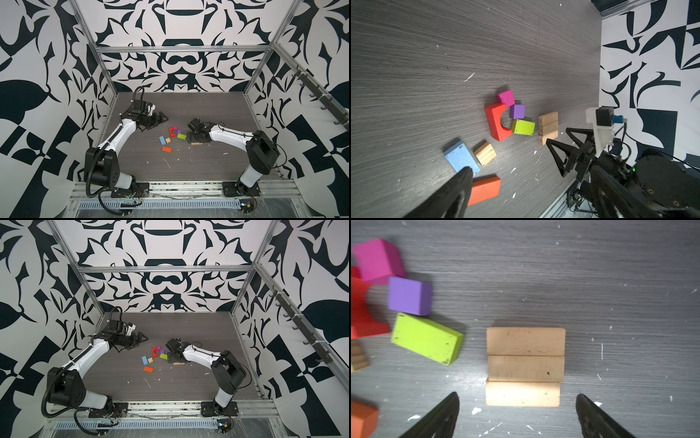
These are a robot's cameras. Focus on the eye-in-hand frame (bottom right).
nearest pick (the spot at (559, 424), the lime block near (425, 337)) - the lime block near (425, 337)
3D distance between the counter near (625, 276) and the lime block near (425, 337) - 20 cm
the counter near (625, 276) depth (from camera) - 12 cm
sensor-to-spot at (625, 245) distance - 12 cm
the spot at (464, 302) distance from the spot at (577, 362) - 13 cm
